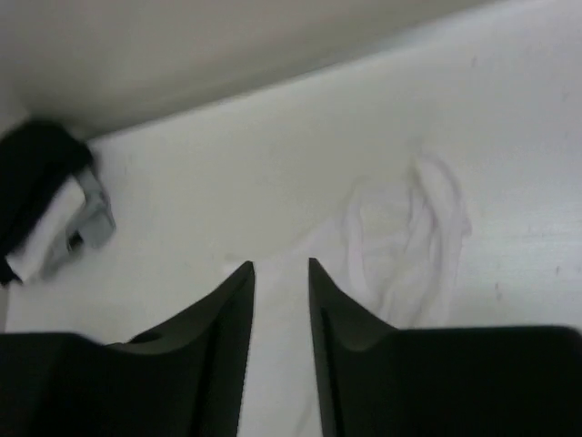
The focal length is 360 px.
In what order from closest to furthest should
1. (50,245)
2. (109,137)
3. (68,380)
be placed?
(68,380)
(50,245)
(109,137)

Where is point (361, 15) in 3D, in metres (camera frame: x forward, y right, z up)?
(0.360, 0.070, 0.210)

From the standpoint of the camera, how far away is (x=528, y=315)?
277mm

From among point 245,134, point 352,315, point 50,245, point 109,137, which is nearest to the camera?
point 352,315

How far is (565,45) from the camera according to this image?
29.3cm

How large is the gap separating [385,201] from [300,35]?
209 mm

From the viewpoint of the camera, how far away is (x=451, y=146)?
322 mm

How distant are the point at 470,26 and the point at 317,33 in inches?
5.99

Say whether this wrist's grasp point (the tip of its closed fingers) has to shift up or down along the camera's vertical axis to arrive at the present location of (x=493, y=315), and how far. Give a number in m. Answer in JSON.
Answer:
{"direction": "down", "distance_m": 0.057}

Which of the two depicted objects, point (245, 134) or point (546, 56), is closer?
point (546, 56)

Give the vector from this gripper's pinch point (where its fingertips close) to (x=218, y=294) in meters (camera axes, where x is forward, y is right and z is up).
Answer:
(-0.041, -0.017, -0.003)

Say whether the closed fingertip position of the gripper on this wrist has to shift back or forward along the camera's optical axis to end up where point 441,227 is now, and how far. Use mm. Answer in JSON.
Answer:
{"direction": "forward", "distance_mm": 167}

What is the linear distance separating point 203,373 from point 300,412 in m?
0.329

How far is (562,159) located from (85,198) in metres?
0.568

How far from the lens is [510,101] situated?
0.305 metres

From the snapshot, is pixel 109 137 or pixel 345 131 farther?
pixel 109 137

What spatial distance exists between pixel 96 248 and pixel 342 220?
393 millimetres

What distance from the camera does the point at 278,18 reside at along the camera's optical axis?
0.368 m

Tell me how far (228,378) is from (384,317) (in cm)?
26.4

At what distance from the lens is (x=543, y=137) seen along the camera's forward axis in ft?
0.951

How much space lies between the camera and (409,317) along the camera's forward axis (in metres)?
0.318

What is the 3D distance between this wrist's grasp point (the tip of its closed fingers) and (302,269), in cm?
22.7

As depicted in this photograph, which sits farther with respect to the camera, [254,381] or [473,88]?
[254,381]

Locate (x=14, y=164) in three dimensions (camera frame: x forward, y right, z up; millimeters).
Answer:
(539, -425, 88)

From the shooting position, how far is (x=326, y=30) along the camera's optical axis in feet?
1.256

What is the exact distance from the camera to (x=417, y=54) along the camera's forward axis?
350 mm

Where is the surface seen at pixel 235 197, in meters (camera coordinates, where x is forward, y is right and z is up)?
(0.430, -0.069, 0.030)
